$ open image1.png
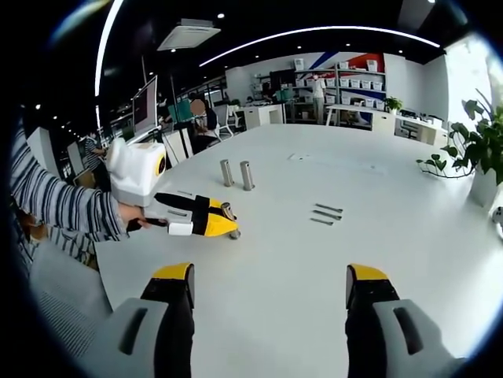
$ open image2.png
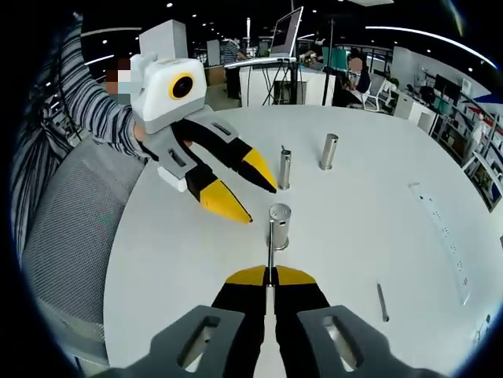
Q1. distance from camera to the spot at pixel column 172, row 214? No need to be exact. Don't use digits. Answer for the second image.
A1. nine inches

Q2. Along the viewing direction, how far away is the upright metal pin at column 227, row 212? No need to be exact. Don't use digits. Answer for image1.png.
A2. nine inches

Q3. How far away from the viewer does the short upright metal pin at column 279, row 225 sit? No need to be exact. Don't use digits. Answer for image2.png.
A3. six inches

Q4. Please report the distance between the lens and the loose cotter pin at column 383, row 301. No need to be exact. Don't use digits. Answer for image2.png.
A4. five inches

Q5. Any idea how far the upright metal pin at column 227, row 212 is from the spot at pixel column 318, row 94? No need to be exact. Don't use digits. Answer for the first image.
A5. two hundred ten inches

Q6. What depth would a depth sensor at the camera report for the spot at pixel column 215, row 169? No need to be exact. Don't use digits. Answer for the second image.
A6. eleven inches

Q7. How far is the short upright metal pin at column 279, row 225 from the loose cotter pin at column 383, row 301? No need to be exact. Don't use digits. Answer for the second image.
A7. six inches

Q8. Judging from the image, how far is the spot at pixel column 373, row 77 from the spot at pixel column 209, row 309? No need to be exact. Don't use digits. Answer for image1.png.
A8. two hundred twenty-three inches

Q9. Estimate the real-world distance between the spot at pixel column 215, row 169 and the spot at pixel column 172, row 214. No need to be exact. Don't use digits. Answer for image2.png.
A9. four inches

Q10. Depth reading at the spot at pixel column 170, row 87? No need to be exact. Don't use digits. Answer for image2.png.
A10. four inches

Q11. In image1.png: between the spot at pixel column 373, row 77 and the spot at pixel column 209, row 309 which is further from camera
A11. the spot at pixel column 373, row 77

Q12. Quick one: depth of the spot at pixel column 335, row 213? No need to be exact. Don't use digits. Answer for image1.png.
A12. eleven inches

